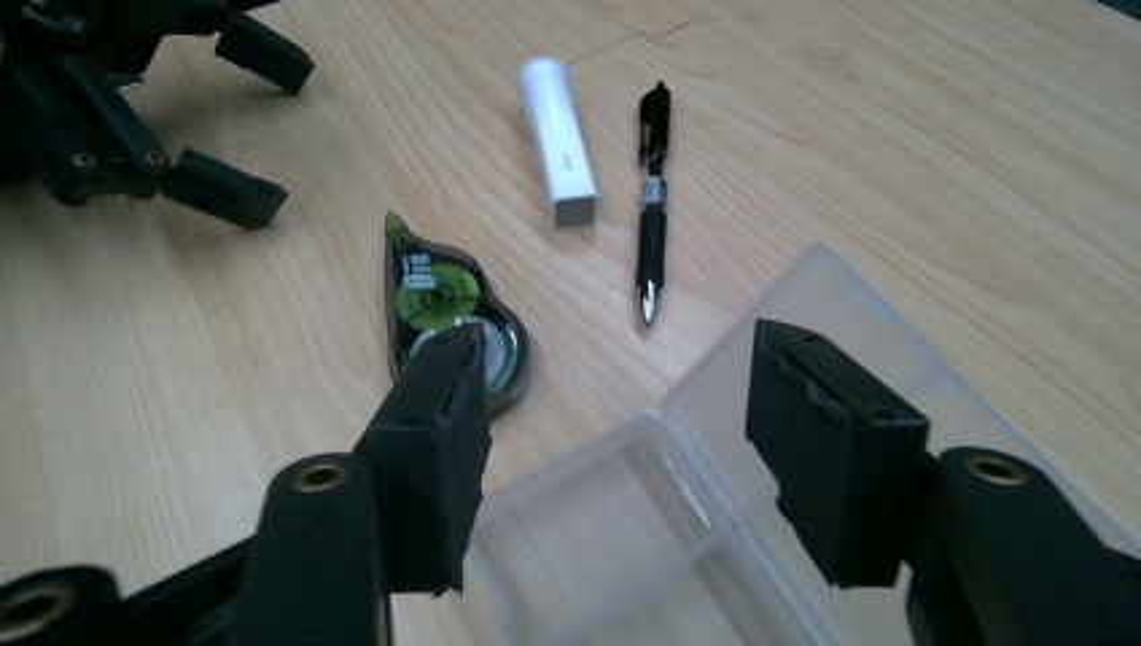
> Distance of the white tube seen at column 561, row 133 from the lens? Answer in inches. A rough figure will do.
10 inches
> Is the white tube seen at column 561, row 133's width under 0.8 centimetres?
No
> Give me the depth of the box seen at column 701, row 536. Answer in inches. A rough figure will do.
7 inches
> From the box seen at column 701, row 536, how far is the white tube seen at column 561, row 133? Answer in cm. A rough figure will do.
17 centimetres
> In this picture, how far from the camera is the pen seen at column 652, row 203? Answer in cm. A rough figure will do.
25 centimetres
